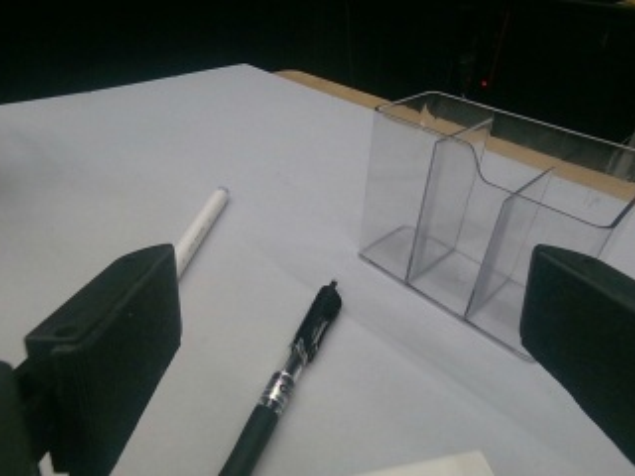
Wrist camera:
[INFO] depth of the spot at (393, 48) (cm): 152.2
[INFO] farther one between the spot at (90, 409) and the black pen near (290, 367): black pen near (290, 367)
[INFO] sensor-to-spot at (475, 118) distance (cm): 25.8
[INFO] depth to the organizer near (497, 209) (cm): 20.7
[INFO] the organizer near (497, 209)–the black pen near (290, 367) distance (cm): 12.4
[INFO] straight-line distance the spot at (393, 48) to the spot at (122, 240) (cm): 145.8
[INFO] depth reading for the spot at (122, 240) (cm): 29.1
